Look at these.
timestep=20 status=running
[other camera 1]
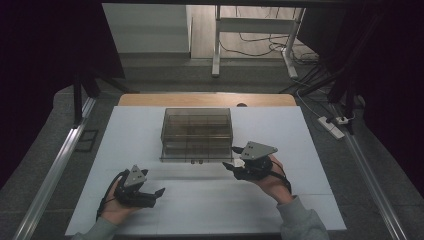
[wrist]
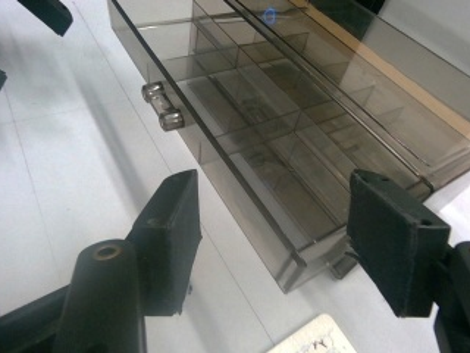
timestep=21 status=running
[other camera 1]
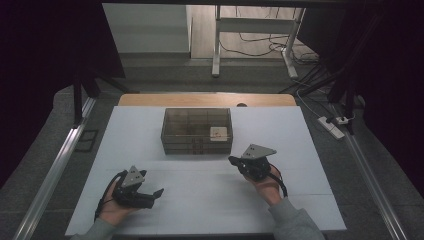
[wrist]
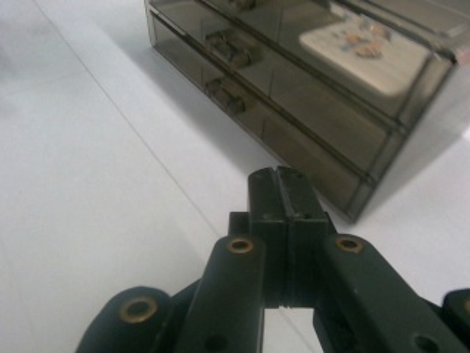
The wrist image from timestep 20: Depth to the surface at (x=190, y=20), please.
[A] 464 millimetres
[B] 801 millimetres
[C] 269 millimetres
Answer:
C
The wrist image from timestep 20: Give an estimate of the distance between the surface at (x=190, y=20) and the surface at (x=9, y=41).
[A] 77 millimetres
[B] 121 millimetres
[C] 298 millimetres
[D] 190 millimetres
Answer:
D
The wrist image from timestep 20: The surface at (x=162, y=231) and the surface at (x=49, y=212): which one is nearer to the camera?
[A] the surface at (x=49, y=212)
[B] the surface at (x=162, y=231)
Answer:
B
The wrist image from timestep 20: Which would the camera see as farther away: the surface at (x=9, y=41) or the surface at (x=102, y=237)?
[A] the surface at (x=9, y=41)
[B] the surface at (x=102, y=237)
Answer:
A
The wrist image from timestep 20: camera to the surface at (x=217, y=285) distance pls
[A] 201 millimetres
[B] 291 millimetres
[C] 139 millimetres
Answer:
A
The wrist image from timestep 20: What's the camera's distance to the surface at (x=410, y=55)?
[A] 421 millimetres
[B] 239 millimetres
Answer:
B
